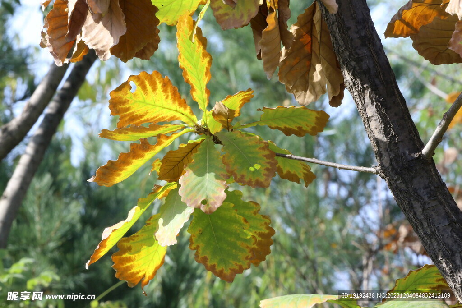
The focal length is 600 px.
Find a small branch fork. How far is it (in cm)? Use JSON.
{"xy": [331, 164], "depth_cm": 91.8}
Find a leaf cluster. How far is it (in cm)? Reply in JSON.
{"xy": [196, 167], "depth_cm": 86.6}
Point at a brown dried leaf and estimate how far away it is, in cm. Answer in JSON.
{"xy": [270, 44], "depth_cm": 84.5}
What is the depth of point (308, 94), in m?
0.961
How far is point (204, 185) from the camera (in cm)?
84.1
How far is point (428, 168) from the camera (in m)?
0.851
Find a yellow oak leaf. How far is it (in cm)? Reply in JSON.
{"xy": [194, 60], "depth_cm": 88.0}
